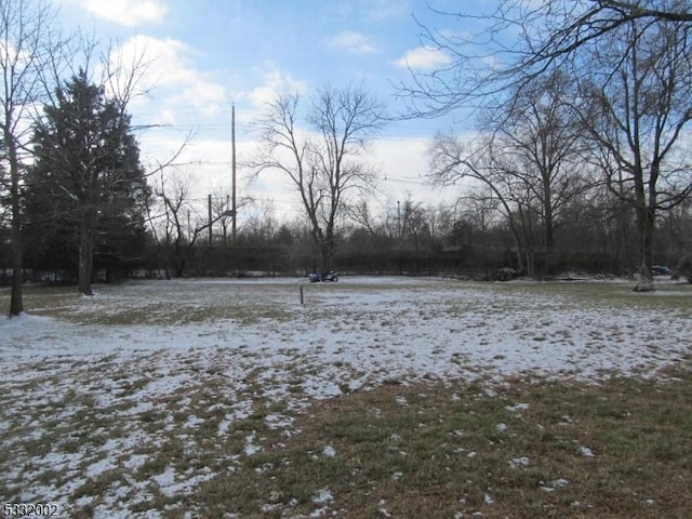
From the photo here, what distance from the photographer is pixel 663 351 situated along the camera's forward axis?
741 cm

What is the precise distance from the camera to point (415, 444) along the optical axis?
3.98m

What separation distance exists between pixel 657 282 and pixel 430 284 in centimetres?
1429

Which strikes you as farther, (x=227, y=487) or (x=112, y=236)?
(x=112, y=236)

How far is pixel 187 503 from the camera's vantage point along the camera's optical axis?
3.12 metres

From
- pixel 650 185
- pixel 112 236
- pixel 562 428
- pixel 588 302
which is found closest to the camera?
pixel 562 428

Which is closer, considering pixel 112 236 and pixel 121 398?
pixel 121 398

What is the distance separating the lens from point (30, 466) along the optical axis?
3.71m

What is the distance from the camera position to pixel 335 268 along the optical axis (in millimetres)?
43875

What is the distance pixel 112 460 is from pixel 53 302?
16.4m

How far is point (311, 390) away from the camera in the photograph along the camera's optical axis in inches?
224

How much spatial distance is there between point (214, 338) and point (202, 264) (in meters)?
33.1

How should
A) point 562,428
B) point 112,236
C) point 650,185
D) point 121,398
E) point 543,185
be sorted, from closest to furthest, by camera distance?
point 562,428 → point 121,398 → point 650,185 → point 112,236 → point 543,185

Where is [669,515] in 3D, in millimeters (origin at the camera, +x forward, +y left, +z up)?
(2883, -1928, -1523)

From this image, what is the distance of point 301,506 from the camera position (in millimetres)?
3049

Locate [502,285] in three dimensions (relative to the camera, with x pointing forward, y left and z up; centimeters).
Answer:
(2617, -845, -143)

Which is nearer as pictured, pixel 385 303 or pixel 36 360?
pixel 36 360

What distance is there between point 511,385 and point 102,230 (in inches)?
897

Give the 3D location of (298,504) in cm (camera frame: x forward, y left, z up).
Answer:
(308, 30, -156)

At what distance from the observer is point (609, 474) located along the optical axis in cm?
340

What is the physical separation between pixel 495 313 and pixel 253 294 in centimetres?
1090

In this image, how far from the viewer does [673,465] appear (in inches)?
139

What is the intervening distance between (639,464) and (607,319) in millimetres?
7945
